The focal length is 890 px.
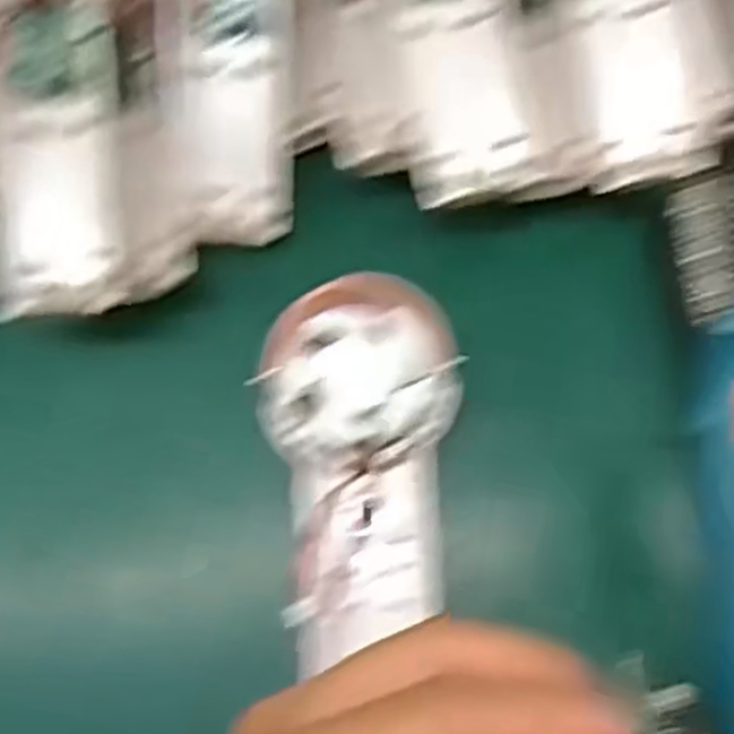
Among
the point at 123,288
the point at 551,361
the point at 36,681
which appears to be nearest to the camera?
the point at 123,288

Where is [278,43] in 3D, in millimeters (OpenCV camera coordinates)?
(-33, -126, 357)

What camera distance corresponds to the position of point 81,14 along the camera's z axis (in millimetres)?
339

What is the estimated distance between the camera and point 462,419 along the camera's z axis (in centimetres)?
43.0

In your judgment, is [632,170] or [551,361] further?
[551,361]

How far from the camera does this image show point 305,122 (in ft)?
1.170

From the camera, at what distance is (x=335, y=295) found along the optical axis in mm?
314

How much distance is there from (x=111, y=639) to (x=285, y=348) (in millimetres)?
519

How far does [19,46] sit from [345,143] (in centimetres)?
12.0

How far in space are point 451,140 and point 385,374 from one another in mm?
99

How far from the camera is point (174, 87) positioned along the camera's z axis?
0.359 meters

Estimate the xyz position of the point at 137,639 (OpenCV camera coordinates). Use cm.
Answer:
(-19.0, 23.1, 76.7)

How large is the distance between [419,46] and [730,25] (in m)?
0.135

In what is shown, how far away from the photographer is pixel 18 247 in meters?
0.342

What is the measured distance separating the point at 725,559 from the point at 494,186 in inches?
6.77

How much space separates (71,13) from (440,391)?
192mm

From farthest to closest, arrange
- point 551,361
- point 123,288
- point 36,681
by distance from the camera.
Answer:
point 36,681 → point 551,361 → point 123,288

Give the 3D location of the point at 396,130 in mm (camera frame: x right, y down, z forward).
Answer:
(13, -93, 355)

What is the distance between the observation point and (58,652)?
27.80 inches

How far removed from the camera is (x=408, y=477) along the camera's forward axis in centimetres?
31.7

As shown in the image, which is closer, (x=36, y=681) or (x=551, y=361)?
(x=551, y=361)

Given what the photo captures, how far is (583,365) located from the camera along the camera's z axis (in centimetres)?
42.8
